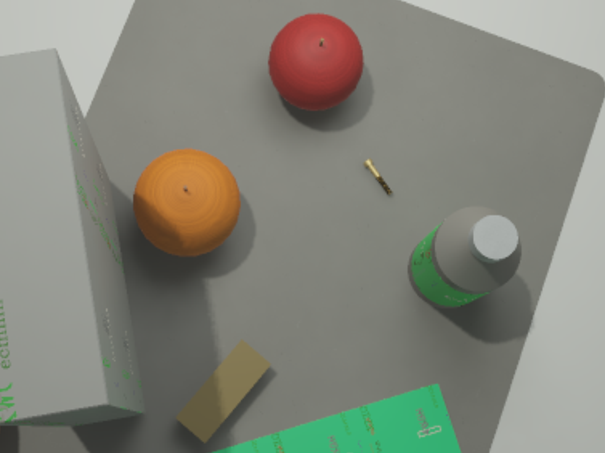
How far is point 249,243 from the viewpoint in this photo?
29.96 inches

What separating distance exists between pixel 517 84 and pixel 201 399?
369 millimetres

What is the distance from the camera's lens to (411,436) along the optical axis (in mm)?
724

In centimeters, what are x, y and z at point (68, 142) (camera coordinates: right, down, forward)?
(-12.1, -4.4, 48.8)

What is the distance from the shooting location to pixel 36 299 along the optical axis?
470mm

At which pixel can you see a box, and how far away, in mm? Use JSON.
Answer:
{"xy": [40, 246], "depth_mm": 475}

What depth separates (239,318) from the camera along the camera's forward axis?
2.453ft

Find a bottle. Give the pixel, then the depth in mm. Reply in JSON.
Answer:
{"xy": [464, 257], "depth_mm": 658}

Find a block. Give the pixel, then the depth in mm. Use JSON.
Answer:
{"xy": [223, 391], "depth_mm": 715}

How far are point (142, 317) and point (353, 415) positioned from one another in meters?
0.182

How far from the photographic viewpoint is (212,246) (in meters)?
0.713

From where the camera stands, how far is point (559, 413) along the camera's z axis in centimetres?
75.7

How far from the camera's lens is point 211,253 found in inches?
29.78

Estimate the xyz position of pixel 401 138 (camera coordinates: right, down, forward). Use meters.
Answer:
(0.081, -0.072, 0.791)

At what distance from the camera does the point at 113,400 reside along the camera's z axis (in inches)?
19.20
